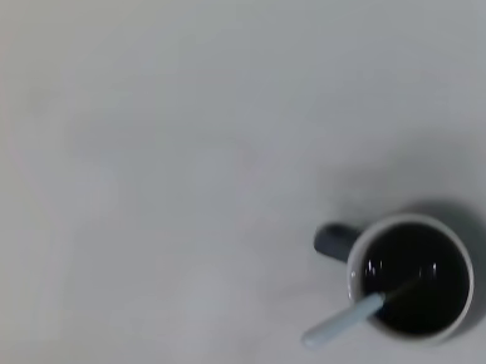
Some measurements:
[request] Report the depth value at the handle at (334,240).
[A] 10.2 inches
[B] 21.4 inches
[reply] B
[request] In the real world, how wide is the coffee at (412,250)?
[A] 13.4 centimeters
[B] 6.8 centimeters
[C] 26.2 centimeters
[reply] B
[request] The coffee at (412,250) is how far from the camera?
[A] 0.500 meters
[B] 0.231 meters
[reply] A
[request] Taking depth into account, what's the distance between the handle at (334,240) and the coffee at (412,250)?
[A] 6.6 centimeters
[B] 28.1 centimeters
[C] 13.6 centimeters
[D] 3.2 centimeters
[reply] A
